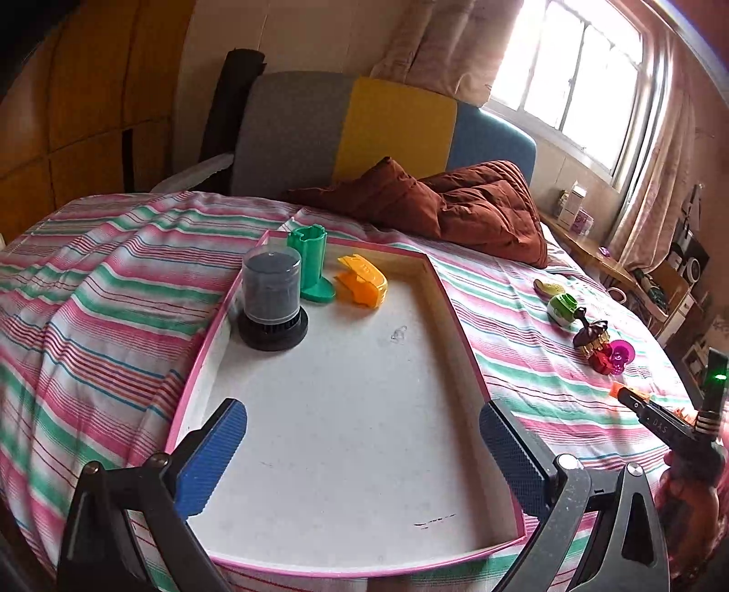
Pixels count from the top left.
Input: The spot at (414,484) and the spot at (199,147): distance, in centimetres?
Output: Measured point to point, the spot at (414,484) and the spot at (199,147) are 147.7 cm apart.
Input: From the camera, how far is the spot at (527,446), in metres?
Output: The estimated depth of the spot at (527,446) from the camera is 0.072 m.
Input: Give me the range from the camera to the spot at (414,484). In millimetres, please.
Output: In this image, the depth of the spot at (414,484) is roughly 146 mm.
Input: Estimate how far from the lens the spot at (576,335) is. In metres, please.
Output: The spot at (576,335) has a depth from the camera of 0.324 m.
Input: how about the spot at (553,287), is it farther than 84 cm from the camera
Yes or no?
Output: No
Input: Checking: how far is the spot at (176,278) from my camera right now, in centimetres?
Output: Looking through the camera, the spot at (176,278) is about 24.9 cm away.
